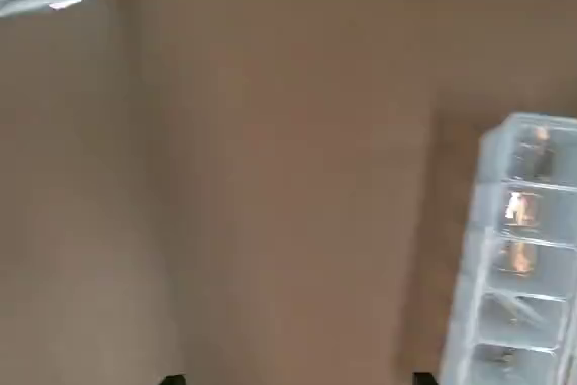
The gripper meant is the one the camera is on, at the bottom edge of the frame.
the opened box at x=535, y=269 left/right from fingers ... 25.1 centimetres right
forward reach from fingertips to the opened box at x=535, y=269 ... 29.5 centimetres
